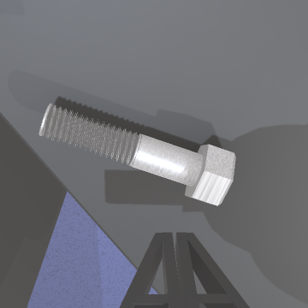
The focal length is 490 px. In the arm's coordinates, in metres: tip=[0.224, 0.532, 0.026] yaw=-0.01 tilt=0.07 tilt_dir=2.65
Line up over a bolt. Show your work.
Bolt: at (149, 154)
Going straight down, the gripper lands at: (171, 159)
Offset right in the image ≈ -0.007 m
Offset up in the image ≈ 0.002 m
Image right, in the arm's axes = (cos(yaw), sin(yaw)) = (cos(-0.01), sin(-0.01)) = (1.000, -0.010)
Image up, in the arm's axes = (-sin(yaw), cos(yaw)) = (0.010, 1.000)
Move = offset right × image right + offset up × image up = -0.007 × (1.000, -0.010) + 0.002 × (0.010, 1.000) = (-0.007, 0.002) m
Goal = tip + move = (0.224, 0.532) + (-0.007, 0.002) = (0.217, 0.534) m
Length of the move = √((-0.007)² + 0.002²) = 0.007 m
Lined up to begin with (within 0.02 m)? 0.007 < 0.02, so yes
